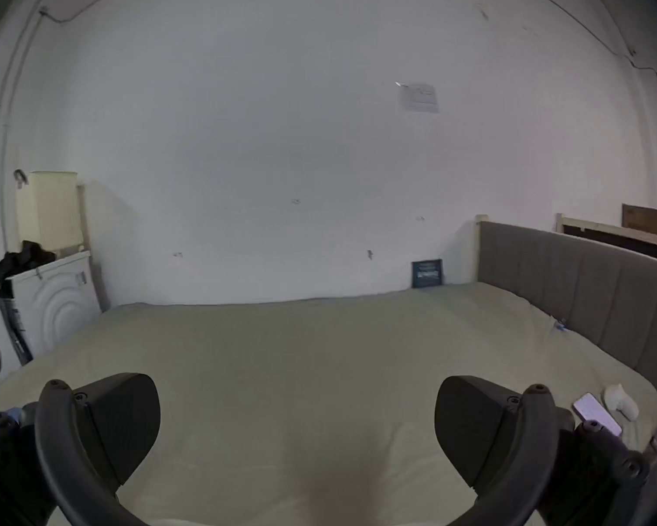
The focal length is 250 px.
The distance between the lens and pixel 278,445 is 388 mm.
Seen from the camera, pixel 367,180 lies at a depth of 1121 mm.
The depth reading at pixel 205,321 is 947 mm.
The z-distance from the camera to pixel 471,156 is 1122 mm.
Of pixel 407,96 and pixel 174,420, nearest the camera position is pixel 174,420.
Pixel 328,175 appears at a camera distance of 1102 mm.
